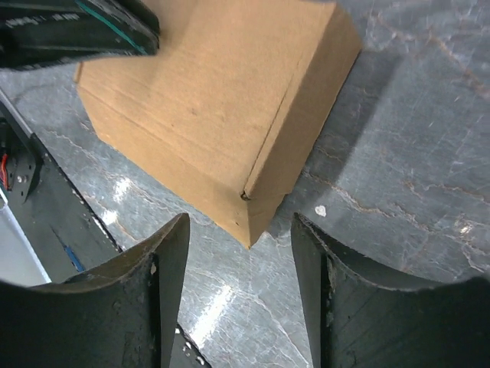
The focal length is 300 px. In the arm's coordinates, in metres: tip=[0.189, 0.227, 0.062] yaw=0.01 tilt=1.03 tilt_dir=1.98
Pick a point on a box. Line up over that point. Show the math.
Box: at (220, 115)
Where the gripper would land: (251, 219)
Error right in the image ≈ -0.009 m
Error up in the image ≈ 0.053 m
Image right, in the arm's axes = (cos(yaw), sin(yaw)) = (cos(0.01), sin(0.01)) = (1.000, 0.010)
Image up, in the arm's axes = (-sin(yaw), cos(yaw)) = (-0.010, 1.000)
Move = error right * image right + error up * image up = -0.009 * (1.000, 0.010) + 0.053 * (-0.010, 1.000) = (-0.010, 0.053) m
Target = tip + move = (0.189, 0.227) + (-0.010, 0.053) = (0.179, 0.280) m
Distance to move = sqrt((-0.010)^2 + 0.053^2) = 0.054 m
Lined up to begin with (within 0.02 m)? 0.054 >= 0.02, so no
